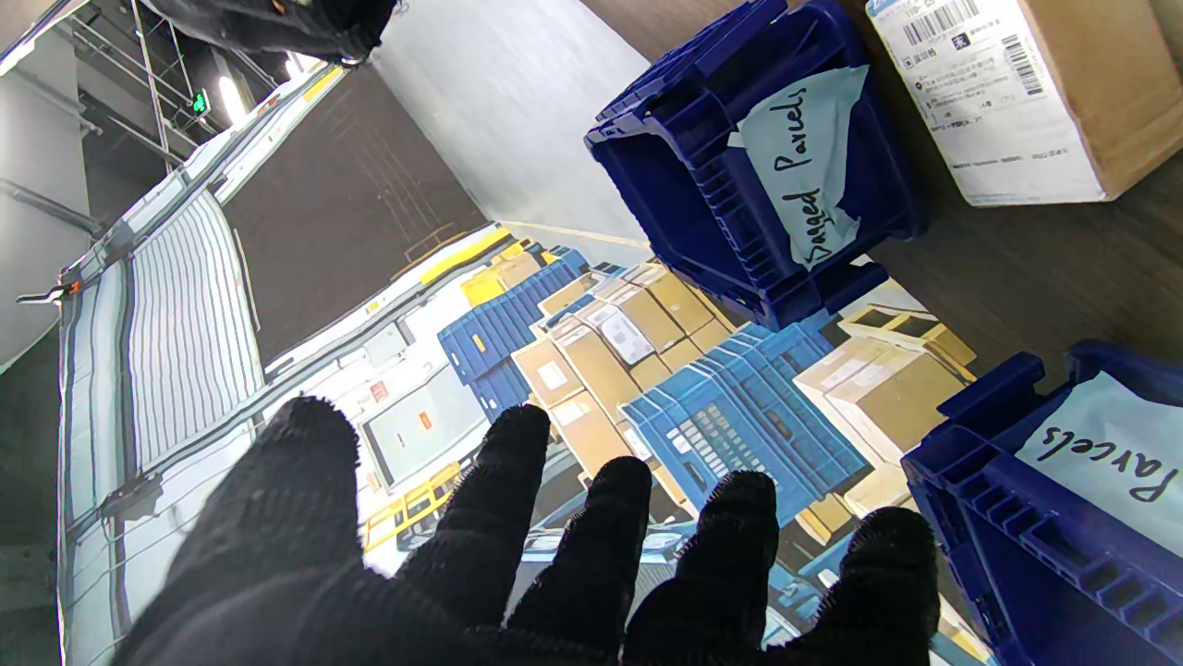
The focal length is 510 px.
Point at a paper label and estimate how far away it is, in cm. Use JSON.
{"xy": [795, 130], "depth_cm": 35.2}
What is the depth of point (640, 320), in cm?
61.6
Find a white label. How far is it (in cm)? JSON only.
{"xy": [971, 63], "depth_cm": 22.9}
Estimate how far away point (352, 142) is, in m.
0.890
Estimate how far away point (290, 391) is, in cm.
70.5
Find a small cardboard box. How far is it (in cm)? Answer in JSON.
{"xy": [548, 373], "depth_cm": 60.8}
